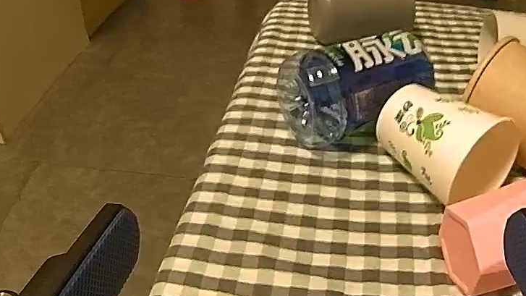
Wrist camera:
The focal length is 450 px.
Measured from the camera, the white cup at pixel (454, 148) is 24.9 cm away.
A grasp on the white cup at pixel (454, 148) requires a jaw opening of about 6.0 cm.
